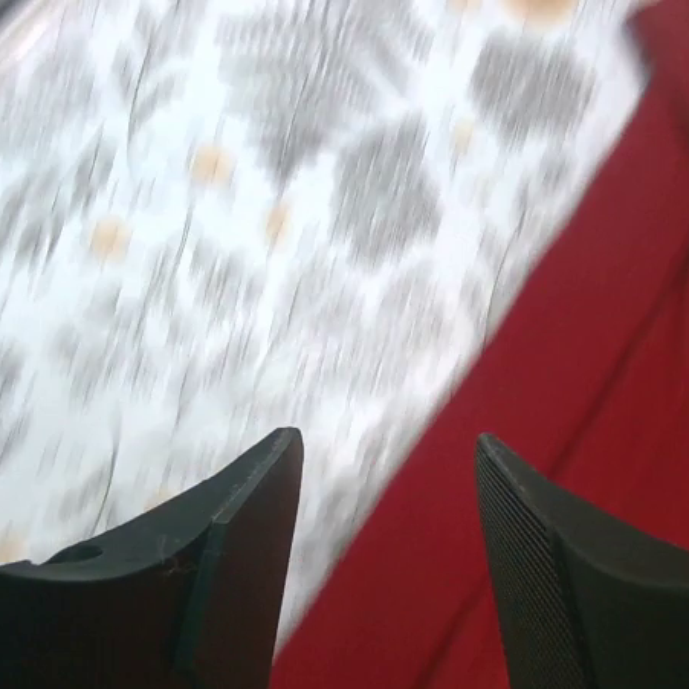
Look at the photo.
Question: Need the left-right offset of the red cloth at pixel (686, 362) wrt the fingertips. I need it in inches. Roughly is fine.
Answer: Should be 5 inches to the right.

